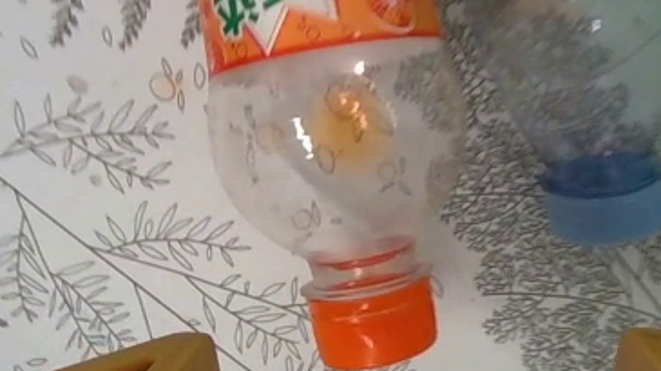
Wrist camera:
Held up as a printed transparency and seen from its reverse side, which side of the orange-labelled bottle at (312, 0) would the blue-capped bottle at (593, 37) be on, right or left? Answer: Left
Nudging the blue-capped bottle at (593, 37) sideways with fingers on its right side in the camera's view: toward the gripper or away from the gripper? Answer: Toward the gripper
